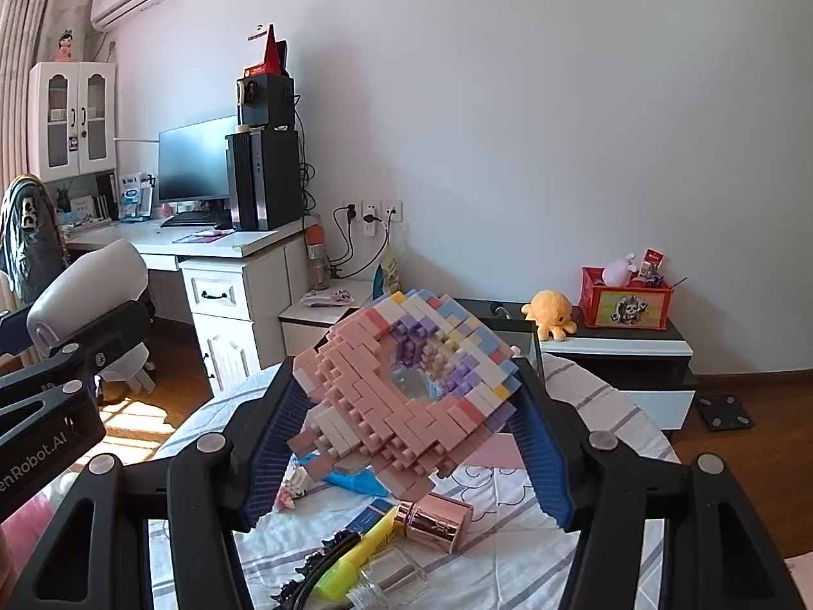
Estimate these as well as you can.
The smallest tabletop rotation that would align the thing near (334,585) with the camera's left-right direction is 55°.
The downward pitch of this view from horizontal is 24°.
